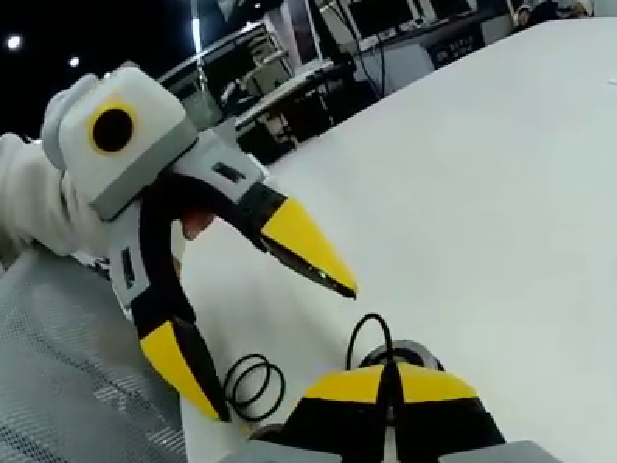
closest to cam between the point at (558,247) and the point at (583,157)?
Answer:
The point at (558,247)
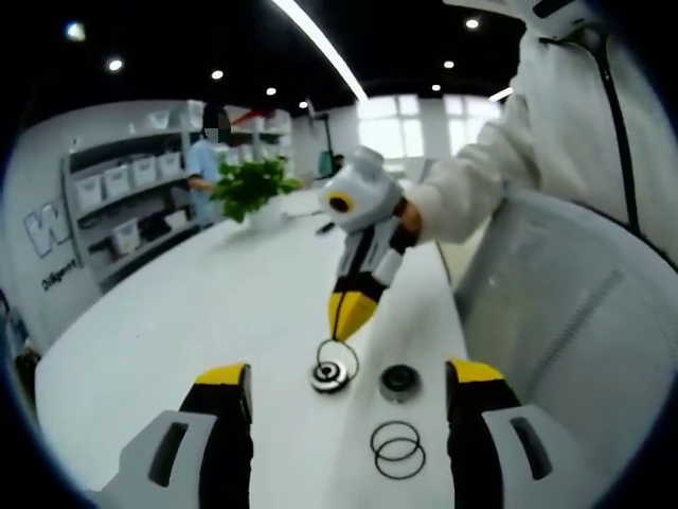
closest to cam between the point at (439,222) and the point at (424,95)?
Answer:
The point at (439,222)
